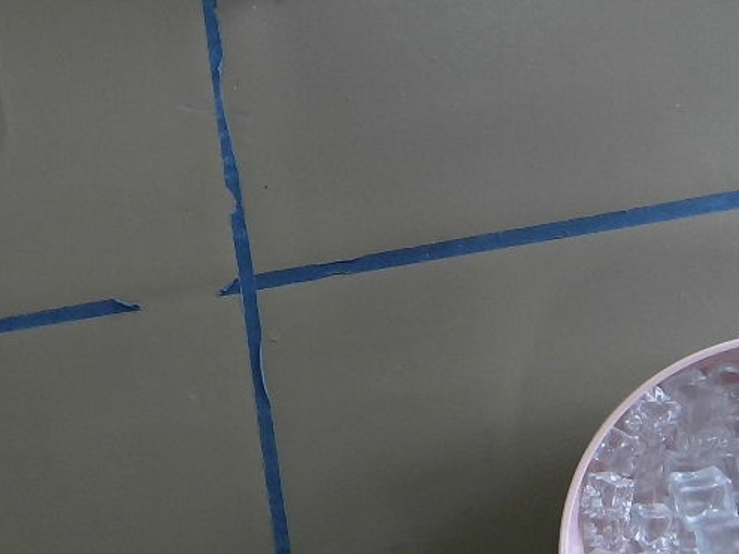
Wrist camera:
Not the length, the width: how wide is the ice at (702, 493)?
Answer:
2.8 centimetres.
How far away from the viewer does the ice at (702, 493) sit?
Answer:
33.8 centimetres.
